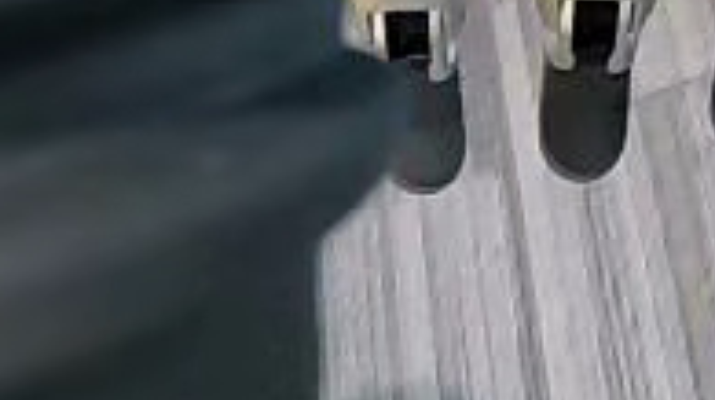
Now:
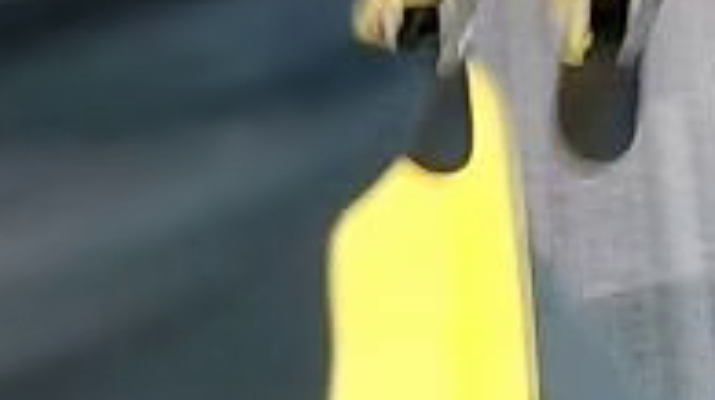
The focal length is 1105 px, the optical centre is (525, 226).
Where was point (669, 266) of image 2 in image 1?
[403, 370]
